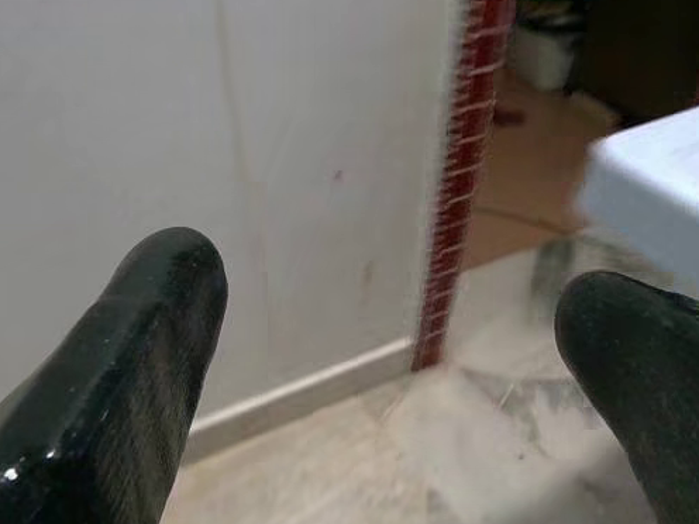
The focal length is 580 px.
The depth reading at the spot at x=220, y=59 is 0.606 meters.
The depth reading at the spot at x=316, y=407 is 1.021 meters.
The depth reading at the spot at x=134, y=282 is 0.082 meters.
